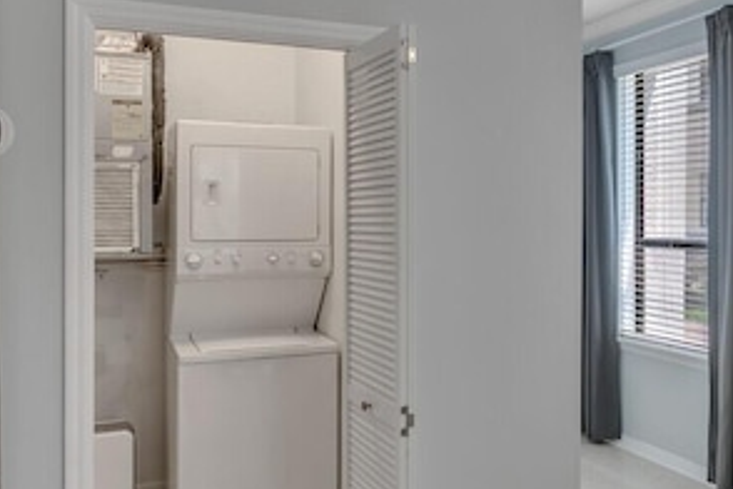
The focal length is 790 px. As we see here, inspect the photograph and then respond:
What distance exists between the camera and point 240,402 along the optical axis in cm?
337

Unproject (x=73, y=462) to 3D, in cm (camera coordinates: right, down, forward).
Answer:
(-83, 62, 233)

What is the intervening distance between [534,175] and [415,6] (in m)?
0.75

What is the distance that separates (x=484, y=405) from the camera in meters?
2.82

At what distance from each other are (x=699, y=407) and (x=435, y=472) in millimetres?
2213

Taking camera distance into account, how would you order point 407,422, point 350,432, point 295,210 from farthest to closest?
point 295,210, point 350,432, point 407,422

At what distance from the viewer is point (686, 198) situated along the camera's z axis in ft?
14.5

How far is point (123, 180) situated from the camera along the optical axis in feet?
12.4

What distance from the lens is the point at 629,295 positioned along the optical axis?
4899 millimetres

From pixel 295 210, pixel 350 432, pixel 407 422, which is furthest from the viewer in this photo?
pixel 295 210

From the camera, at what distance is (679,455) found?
4.40 metres

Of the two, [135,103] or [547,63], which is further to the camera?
[135,103]

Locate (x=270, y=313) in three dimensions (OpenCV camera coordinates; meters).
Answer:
(-0.44, 0.32, 3.71)

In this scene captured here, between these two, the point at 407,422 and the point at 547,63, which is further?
the point at 547,63

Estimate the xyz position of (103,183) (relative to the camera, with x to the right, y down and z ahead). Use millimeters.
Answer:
(-1215, -287, 3765)

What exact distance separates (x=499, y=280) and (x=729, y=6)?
205cm

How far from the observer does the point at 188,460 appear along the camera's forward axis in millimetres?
3314

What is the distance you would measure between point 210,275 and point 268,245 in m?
0.28

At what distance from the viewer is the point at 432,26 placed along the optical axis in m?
2.73

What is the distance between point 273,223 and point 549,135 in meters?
1.29

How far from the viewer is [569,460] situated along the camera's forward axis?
2950mm

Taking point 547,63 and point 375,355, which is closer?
point 375,355

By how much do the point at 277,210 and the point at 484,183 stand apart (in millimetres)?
1074
